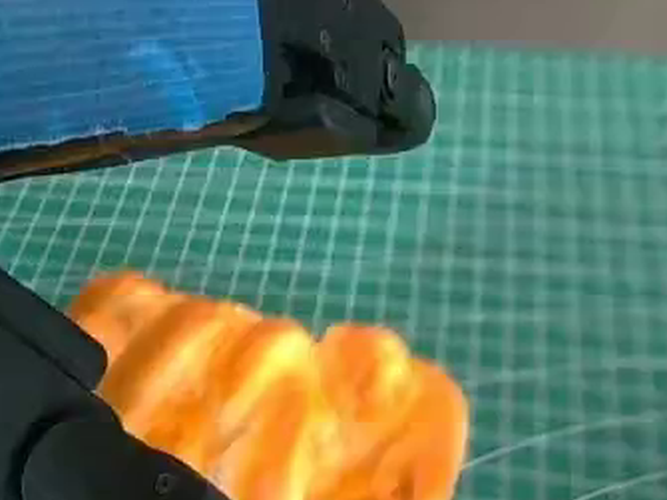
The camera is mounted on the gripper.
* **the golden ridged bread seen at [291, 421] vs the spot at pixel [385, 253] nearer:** golden ridged bread seen at [291, 421]
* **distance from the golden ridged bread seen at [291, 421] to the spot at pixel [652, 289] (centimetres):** 13
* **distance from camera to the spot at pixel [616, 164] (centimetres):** 28
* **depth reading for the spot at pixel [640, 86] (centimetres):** 30
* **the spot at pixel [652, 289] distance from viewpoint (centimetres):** 25
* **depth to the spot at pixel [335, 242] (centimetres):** 26
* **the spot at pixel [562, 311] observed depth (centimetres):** 25
